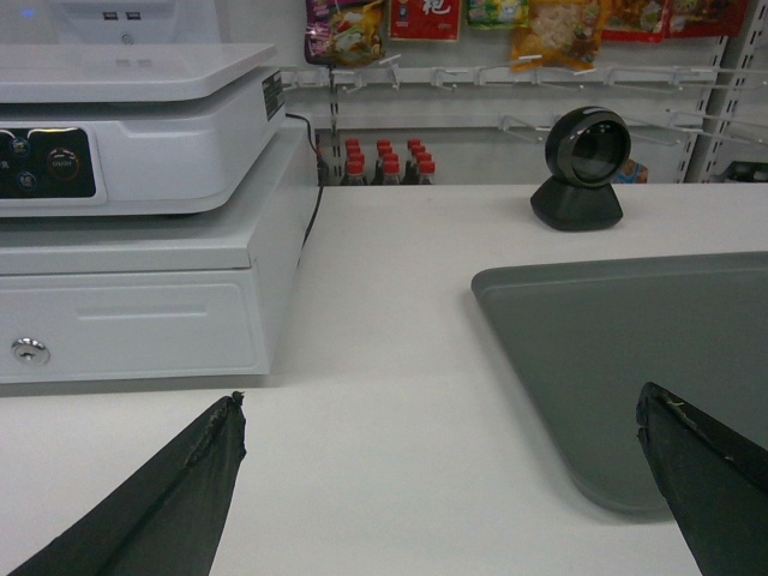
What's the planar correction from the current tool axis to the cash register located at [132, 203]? left 15.2 cm, then down 2.2 cm
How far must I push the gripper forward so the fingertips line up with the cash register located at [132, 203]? 18.6 cm
